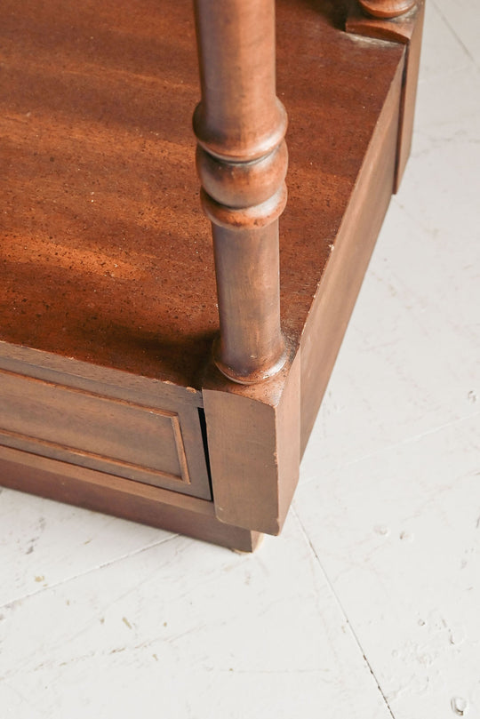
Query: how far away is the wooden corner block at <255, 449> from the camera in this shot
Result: 4.0 ft
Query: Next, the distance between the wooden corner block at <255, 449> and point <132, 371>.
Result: 0.4 ft
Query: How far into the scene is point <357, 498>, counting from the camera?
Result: 4.7 ft
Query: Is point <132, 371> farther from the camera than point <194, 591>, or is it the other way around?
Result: Point <194, 591>
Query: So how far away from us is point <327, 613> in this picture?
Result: 4.4 ft
